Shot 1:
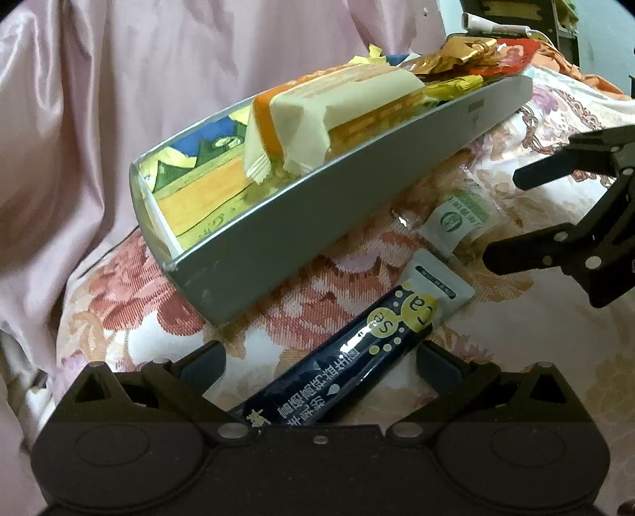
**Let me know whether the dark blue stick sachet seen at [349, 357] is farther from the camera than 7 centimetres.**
Yes

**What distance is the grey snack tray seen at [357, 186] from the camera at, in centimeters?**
~11 centimetres

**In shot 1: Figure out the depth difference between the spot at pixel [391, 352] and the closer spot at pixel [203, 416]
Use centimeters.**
~8 centimetres

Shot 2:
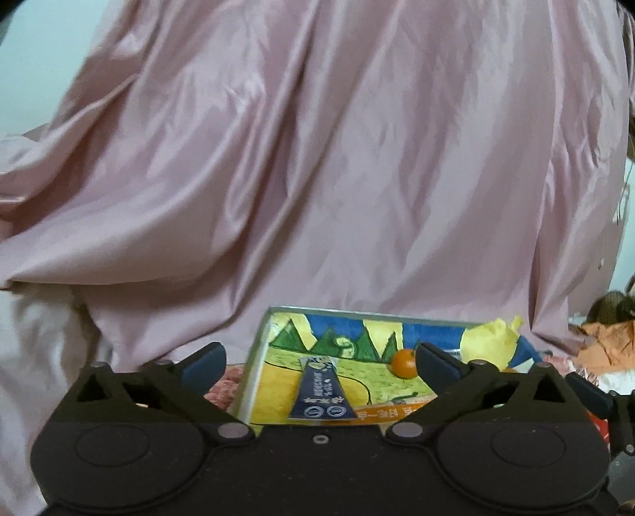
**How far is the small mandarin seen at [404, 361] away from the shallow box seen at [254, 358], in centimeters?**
~16 centimetres

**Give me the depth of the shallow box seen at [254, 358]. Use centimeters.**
~29 centimetres

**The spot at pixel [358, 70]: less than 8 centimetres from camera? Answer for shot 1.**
No

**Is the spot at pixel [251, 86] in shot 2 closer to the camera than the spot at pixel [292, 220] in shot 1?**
No

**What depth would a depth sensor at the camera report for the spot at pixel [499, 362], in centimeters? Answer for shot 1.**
~13 centimetres

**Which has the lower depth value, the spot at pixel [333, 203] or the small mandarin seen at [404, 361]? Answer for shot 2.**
The small mandarin seen at [404, 361]

